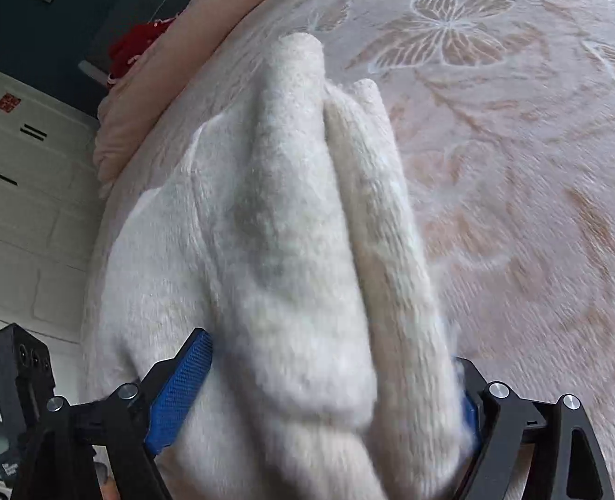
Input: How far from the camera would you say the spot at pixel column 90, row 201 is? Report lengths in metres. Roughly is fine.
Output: 1.44 m
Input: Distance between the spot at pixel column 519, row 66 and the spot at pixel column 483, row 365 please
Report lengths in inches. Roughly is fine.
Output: 8 in
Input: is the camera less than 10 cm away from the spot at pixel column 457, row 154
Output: Nope
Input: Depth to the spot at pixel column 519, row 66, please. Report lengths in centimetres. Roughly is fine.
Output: 13 cm
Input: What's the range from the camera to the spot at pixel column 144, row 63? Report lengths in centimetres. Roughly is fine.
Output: 75 cm
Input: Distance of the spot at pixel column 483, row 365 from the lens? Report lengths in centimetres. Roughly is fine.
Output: 10 cm
